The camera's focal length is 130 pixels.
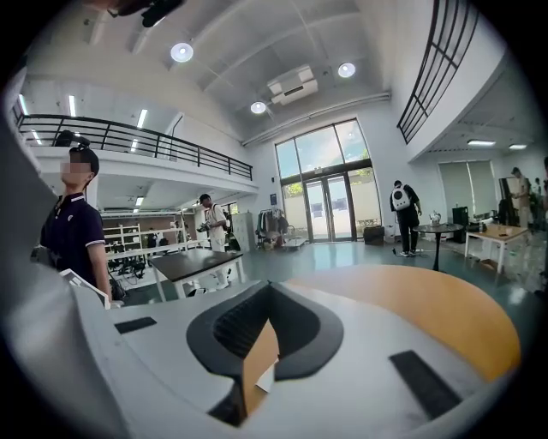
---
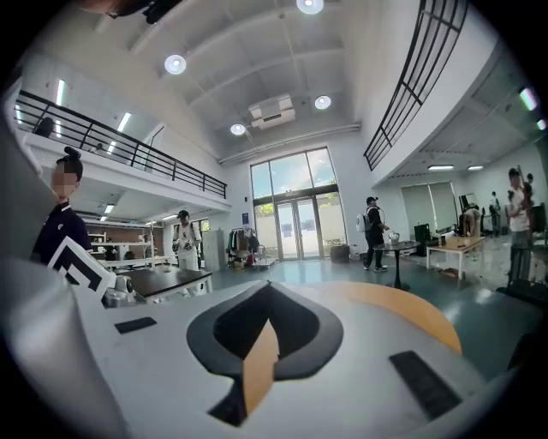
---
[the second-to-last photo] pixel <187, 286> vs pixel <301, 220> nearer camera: pixel <187, 286>
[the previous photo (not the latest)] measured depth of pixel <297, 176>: 4.34m
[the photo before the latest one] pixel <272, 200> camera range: 4.69m
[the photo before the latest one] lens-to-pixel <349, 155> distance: 3.43m
